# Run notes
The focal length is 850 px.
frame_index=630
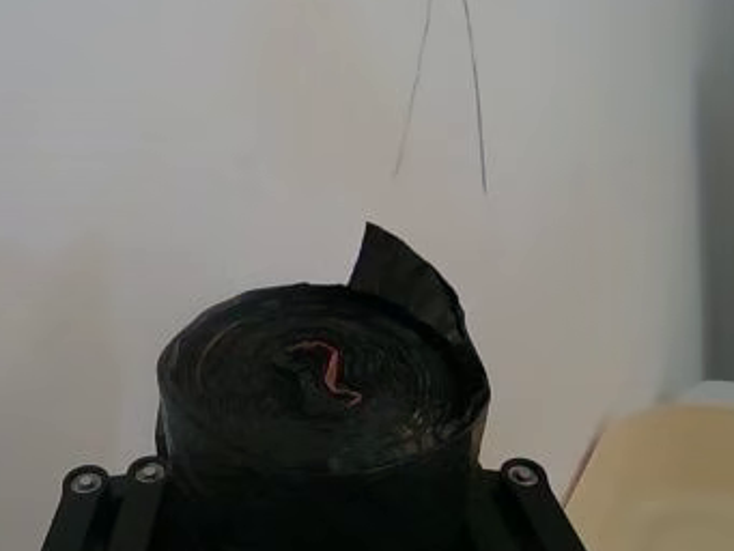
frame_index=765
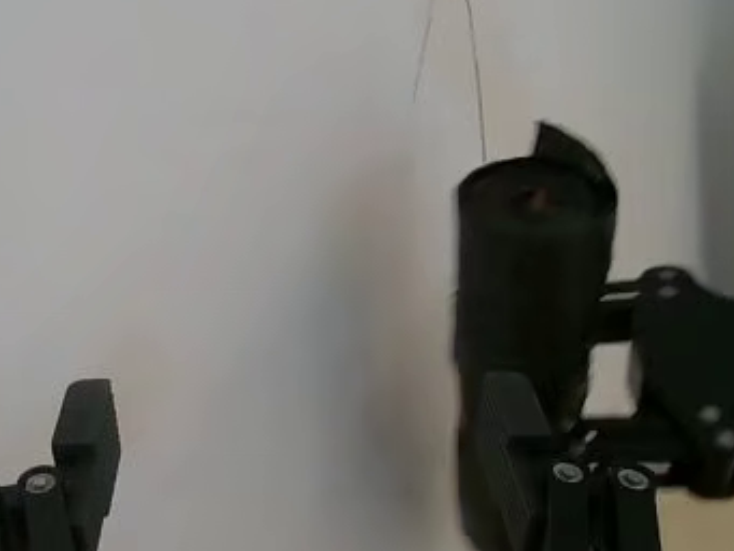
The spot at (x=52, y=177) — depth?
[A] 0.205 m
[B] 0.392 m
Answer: [A] 0.205 m
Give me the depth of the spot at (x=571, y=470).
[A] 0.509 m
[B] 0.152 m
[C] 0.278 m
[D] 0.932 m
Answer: [B] 0.152 m
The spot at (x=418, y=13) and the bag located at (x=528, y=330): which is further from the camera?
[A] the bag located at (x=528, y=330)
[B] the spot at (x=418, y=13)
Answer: [B] the spot at (x=418, y=13)
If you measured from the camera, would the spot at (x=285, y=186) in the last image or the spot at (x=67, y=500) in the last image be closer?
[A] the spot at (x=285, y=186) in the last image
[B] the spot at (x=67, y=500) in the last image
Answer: [B] the spot at (x=67, y=500) in the last image
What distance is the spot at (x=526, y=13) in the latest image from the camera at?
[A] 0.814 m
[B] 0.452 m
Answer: [B] 0.452 m
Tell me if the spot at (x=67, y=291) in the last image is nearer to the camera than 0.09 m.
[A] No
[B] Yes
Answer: [A] No
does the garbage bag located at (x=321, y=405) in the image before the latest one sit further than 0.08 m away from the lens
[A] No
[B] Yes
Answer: [B] Yes
